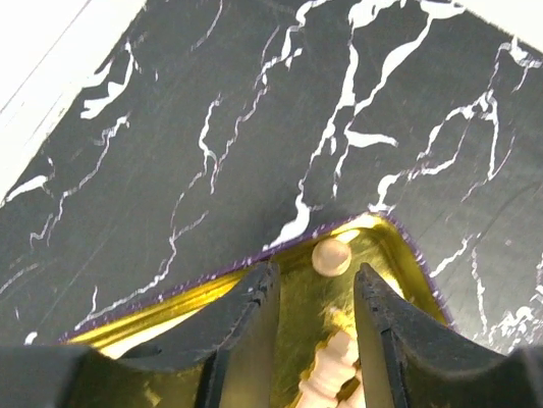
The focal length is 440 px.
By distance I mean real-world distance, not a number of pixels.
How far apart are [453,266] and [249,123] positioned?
11.1 cm

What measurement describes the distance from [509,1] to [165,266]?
20.1 centimetres

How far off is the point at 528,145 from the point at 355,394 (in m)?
0.133

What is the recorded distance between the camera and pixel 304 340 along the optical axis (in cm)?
18.2

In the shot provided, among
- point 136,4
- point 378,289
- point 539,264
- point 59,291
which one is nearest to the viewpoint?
point 378,289

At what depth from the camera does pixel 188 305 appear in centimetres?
19.3

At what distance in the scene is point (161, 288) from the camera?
19.6cm

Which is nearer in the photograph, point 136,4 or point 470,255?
point 470,255

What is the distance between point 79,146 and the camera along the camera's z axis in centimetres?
21.1

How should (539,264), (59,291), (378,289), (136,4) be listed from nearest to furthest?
1. (378,289)
2. (539,264)
3. (59,291)
4. (136,4)

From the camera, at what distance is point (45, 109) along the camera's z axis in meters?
0.225

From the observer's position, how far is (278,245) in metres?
0.193

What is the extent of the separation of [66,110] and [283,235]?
11.6 centimetres

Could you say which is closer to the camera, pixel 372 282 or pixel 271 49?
pixel 372 282

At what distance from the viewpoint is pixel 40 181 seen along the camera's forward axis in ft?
0.690

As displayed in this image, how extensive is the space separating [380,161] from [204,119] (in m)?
0.082

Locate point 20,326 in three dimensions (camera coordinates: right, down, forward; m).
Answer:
(-0.107, 0.053, 0.199)

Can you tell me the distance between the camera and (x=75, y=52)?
23.0 cm

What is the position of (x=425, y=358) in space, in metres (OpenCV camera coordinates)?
(0.024, 0.024, 0.065)

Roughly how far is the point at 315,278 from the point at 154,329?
72 mm

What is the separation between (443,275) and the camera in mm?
183

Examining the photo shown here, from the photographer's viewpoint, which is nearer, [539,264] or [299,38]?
[539,264]

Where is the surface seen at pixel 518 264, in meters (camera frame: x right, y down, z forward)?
(0.108, 0.026, 0.180)
